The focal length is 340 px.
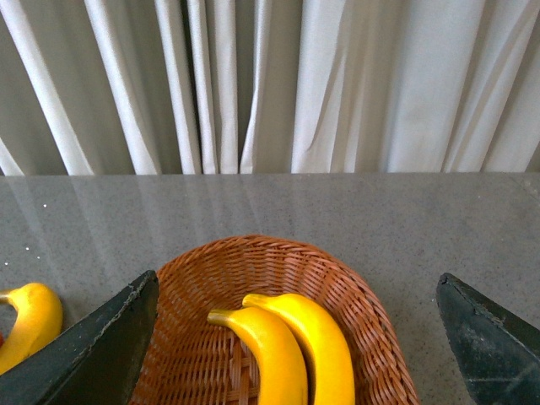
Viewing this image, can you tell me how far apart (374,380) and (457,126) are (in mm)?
471

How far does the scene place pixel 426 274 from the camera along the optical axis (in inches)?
16.12

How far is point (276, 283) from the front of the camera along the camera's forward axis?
1.210 ft

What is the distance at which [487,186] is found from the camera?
23.01 inches

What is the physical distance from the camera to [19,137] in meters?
0.61

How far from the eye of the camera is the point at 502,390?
75mm

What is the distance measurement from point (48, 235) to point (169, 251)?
189 millimetres

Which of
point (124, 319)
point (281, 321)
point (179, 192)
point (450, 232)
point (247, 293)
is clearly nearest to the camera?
point (124, 319)

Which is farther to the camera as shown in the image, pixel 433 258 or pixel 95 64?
pixel 95 64

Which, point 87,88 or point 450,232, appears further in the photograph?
point 87,88

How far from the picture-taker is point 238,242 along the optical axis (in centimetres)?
36.3

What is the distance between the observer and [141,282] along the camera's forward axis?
0.09 metres

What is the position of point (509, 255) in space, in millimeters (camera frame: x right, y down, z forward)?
(314, 64, 437)

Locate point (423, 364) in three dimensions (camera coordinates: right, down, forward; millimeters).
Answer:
(144, 148, 312)

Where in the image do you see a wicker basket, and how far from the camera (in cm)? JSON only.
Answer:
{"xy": [252, 246], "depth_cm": 36.4}

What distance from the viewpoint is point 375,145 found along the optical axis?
2.017 ft

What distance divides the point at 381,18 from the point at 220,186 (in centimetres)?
36.3

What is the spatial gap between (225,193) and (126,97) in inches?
8.94
